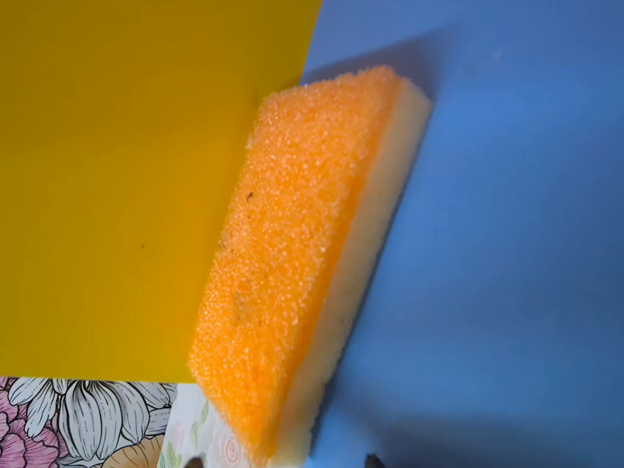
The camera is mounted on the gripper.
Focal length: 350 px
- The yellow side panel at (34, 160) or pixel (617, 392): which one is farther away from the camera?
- The yellow side panel at (34, 160) is the farther one.
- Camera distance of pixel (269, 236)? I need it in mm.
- Approximately 125 millimetres.
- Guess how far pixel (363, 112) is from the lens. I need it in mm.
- It's about 106 millimetres away.
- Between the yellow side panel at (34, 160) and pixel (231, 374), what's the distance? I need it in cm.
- About 9.3 centimetres.
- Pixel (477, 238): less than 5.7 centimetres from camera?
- No.
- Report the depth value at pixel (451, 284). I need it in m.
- It's 0.094 metres away.
